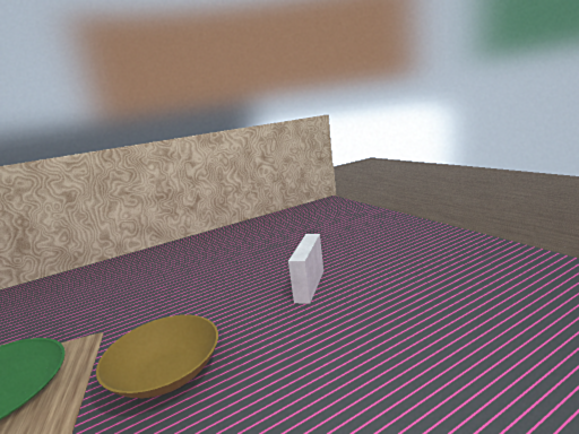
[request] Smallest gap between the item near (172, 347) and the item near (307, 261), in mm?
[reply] 149 mm
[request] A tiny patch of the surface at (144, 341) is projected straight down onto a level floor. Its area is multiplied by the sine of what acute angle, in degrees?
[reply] 42 degrees
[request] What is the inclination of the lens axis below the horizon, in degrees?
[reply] 18 degrees
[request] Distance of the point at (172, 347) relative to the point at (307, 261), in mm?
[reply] 245 mm
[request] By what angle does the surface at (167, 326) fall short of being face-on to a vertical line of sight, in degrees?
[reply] 57 degrees
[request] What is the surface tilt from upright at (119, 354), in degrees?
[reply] 36 degrees
